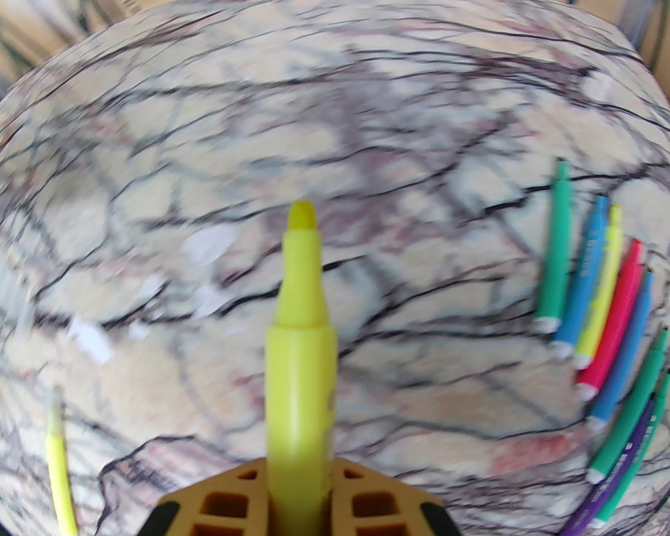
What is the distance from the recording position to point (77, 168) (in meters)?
0.270

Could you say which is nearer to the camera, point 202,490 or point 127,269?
point 202,490

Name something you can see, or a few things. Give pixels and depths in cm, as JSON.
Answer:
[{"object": "yellow pen", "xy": [300, 335], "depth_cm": 6.5}]

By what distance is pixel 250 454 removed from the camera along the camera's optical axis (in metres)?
0.176

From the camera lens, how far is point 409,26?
24.7cm

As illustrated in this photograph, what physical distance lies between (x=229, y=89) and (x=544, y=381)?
0.307 metres

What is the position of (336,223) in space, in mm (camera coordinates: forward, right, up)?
(205, 20, 28)

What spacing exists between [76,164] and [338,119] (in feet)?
0.811

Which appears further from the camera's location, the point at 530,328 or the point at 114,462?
the point at 114,462

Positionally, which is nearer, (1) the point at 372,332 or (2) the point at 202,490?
(2) the point at 202,490

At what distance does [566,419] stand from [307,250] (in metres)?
0.195

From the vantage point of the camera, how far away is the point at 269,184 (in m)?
0.221

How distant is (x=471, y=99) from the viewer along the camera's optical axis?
21.3 cm

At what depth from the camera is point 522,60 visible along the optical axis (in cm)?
21.7

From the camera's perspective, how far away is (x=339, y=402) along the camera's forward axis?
17.6 cm

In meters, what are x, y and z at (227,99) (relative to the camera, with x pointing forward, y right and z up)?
(0.252, -0.059, 0.137)

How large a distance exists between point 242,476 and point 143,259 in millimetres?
187

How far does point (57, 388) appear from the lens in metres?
0.211
